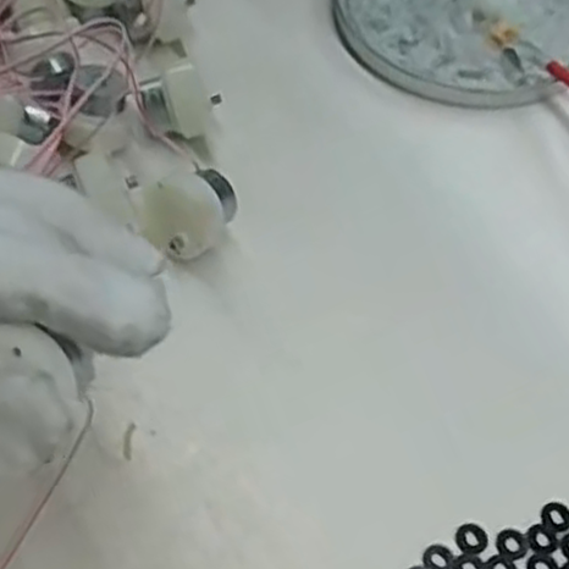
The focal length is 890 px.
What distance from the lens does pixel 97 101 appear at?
367 millimetres

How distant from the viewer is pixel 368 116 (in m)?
0.413

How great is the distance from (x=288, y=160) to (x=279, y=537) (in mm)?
171

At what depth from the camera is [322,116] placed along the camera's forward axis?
0.410 meters

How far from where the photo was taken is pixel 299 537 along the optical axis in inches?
11.78

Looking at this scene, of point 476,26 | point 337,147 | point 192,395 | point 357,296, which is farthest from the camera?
point 476,26

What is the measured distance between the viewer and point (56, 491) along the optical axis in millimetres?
294

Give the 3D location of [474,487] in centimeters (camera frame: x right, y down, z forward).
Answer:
(6.6, 7.1, 31.3)

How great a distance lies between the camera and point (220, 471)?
313 millimetres

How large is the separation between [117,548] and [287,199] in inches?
6.67

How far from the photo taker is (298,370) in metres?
0.342

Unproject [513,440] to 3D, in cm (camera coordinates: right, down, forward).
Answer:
(8.1, 5.6, 32.5)

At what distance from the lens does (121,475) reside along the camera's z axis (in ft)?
0.999

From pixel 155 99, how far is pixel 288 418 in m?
0.147

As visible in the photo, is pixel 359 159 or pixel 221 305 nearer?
pixel 221 305

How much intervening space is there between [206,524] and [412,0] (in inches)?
11.20

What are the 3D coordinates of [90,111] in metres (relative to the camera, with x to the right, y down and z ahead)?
(-0.080, -0.070, 0.368)

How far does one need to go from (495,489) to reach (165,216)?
15.8 cm

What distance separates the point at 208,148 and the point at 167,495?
160 millimetres

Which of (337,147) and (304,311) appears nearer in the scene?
(304,311)

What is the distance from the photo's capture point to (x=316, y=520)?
0.999 feet

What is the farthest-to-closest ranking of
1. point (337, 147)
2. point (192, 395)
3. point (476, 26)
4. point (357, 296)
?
point (476, 26)
point (337, 147)
point (357, 296)
point (192, 395)
